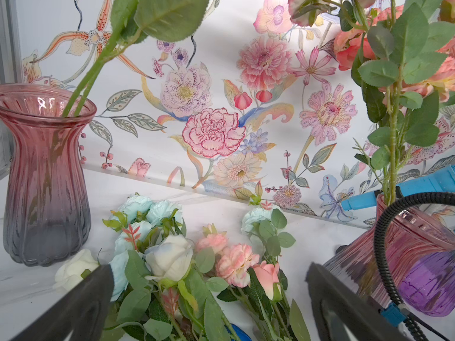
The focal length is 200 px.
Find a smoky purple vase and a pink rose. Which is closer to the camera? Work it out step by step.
Smoky purple vase: pixel (47, 211), depth ≈ 25.8 cm
Pink rose: pixel (212, 133), depth ≈ 51.6 cm
Comparison: 25.8 < 51.6
Closer to the camera: smoky purple vase
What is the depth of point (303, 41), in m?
0.440
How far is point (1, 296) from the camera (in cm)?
24.1
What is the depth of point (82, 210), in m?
0.294
